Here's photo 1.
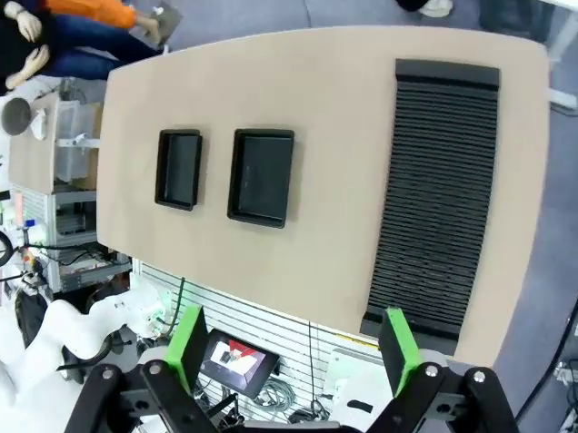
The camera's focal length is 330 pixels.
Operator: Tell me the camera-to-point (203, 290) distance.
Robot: 38.1 in
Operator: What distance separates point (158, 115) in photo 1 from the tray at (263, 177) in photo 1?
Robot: 15.0 in
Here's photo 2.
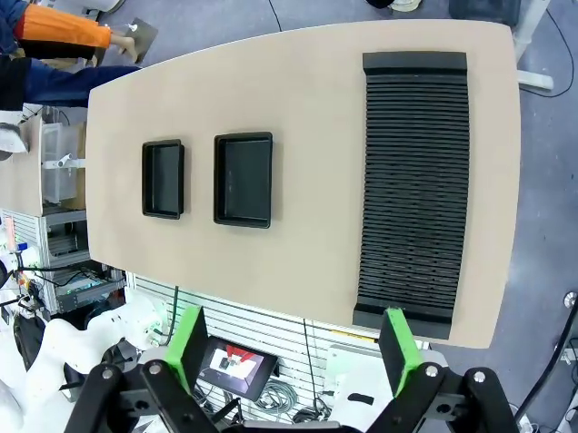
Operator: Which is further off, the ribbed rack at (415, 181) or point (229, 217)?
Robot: Point (229, 217)
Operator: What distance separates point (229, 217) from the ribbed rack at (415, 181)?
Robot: 15.5 in
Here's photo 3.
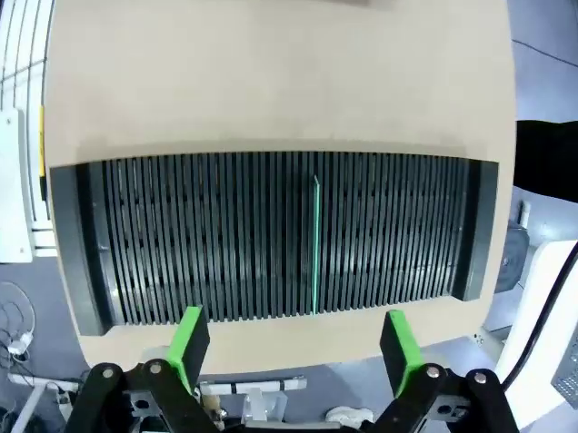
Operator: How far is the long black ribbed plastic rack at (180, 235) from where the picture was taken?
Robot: 12.0 in
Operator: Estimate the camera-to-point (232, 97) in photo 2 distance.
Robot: 26.5 in
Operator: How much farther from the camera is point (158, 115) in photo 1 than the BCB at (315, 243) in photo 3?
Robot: 19.1 in
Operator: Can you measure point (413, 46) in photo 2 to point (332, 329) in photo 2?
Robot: 26.1 in
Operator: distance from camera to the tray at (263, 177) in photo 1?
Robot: 26.3 in
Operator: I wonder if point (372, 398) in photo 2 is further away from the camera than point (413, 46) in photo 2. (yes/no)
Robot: Yes
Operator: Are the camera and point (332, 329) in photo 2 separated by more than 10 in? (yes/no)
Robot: Yes
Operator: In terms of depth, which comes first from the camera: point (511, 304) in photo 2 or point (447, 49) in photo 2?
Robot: Point (447, 49) in photo 2
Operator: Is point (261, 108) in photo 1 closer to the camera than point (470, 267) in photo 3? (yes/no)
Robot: No
